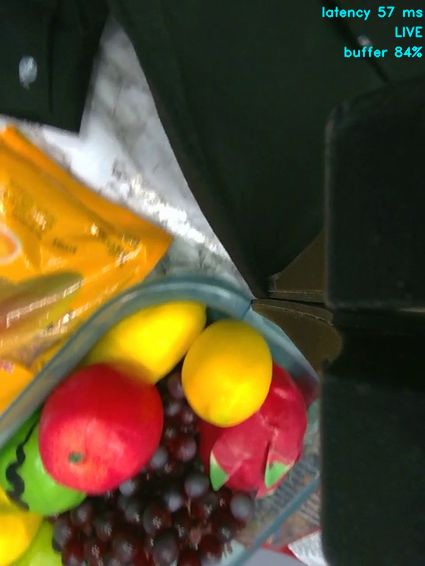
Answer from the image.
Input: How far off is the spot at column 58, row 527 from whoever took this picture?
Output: approx. 28.0 cm
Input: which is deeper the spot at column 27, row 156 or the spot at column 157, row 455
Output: the spot at column 157, row 455
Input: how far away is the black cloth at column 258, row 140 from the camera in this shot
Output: approx. 24.3 cm
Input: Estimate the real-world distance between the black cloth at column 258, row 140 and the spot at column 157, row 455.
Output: approx. 24.9 cm
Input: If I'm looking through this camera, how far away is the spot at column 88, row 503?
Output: approx. 27.8 cm
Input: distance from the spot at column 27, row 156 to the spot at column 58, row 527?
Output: approx. 28.6 cm
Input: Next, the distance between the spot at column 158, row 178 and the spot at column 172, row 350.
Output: approx. 13.4 cm
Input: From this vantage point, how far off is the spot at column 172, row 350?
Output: approx. 26.0 cm
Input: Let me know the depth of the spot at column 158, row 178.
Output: approx. 27.1 cm
